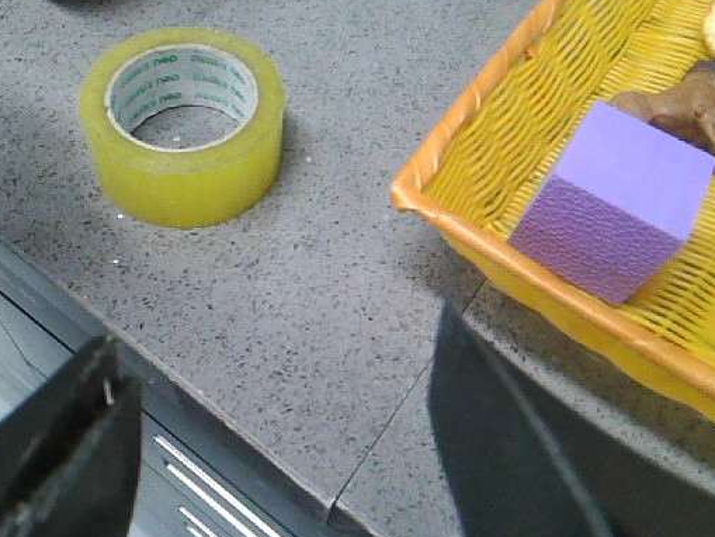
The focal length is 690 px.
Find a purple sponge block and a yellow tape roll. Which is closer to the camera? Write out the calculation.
Purple sponge block: at (613, 211), depth ≈ 30.2 cm
Yellow tape roll: at (160, 70), depth ≈ 40.7 cm
Depths: 30.2 < 40.7
Answer: purple sponge block
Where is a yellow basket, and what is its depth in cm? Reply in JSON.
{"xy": [615, 28], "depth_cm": 44.5}
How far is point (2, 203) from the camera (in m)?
0.386
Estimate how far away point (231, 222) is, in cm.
38.3
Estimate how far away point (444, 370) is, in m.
0.105
